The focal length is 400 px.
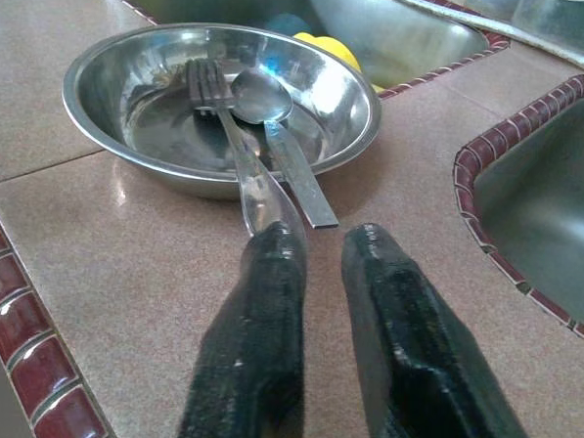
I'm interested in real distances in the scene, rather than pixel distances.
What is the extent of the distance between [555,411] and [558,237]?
0.358 m

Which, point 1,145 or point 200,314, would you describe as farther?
point 1,145

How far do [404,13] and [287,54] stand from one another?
306 millimetres

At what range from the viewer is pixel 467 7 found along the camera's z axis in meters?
0.444

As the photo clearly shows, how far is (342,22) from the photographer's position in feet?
1.761

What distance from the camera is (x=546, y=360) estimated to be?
13.7cm

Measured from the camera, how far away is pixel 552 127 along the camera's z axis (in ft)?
1.031

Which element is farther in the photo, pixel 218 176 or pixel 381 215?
pixel 381 215

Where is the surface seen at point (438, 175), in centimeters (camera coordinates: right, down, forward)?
(7.7, -2.3, 20.6)

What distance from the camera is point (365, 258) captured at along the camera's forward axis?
81 millimetres

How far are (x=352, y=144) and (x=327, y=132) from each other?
41 millimetres

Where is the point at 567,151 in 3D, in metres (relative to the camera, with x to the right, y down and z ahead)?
(0.262, -0.064, 0.371)

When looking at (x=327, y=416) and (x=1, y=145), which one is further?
(x=1, y=145)

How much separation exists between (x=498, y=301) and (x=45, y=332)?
15.7 centimetres

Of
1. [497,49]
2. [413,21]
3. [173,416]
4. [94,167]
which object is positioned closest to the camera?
[173,416]

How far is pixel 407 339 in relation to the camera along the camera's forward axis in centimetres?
6.1

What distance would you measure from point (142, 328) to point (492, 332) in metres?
0.120

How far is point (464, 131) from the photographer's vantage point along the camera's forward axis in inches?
9.53

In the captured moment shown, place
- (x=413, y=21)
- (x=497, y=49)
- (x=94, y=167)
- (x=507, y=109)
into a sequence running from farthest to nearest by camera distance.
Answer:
(x=413, y=21) > (x=497, y=49) > (x=507, y=109) > (x=94, y=167)

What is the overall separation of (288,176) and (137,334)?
0.075m

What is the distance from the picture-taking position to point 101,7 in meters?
0.292

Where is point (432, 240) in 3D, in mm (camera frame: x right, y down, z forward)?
(61, 9, 171)

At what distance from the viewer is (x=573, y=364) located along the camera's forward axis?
0.138 m
